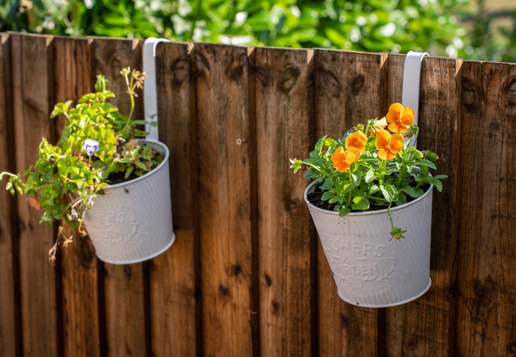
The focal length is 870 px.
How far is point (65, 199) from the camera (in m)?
1.278
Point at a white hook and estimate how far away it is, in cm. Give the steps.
Position in the image: (151, 84)
Endpoints: (150, 37), (151, 138)
Size in the image = √((151 - 150)² + (138 - 37)²) = 101 px
True size ≈ 15.6 cm
Distance = focal length × true size / size in the image = 870 × 15.6 / 101 = 134.4 cm
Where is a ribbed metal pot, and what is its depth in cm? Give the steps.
Position in the image: (376, 253)
Endpoints: (319, 236), (429, 267)
Size in the image = √((429 - 319)² + (267 - 236)²) = 114 px
True size ≈ 14.0 cm
Distance = focal length × true size / size in the image = 870 × 14.0 / 114 = 106.8 cm
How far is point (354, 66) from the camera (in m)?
1.167
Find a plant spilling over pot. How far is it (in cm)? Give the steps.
Position in the image: (372, 166)
Endpoints: (294, 173), (435, 154)
Size in the image = √((435 - 294)² + (173 - 154)²) = 142 px
True size ≈ 17.0 cm
Distance = focal length × true size / size in the image = 870 × 17.0 / 142 = 104.2 cm
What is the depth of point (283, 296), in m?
1.301
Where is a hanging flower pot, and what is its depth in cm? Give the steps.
Position in the image: (374, 208)
Endpoints: (369, 120), (380, 306)
Size in the image = √((380 - 369)² + (306 - 120)²) = 186 px
True size ≈ 22.5 cm
Distance = focal length × true size / size in the image = 870 × 22.5 / 186 = 105.2 cm
